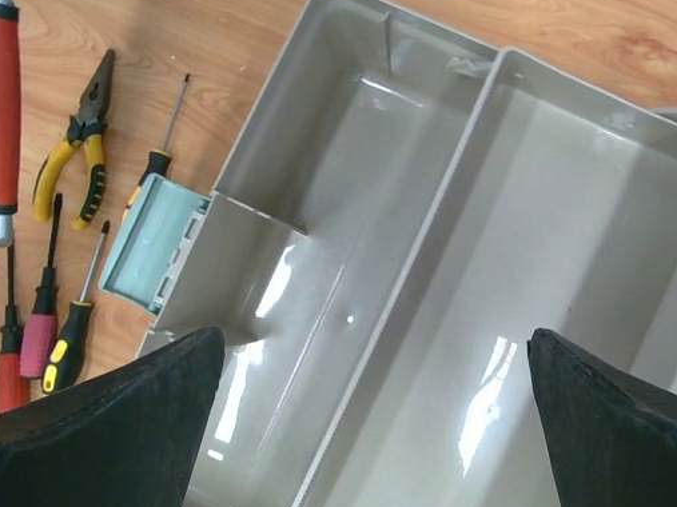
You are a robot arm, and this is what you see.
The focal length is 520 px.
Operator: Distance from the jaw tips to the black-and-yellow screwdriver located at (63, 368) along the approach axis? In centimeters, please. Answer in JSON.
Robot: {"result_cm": 14.0}
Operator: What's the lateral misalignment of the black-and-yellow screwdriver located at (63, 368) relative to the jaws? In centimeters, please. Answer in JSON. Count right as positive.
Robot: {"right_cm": -27.7}
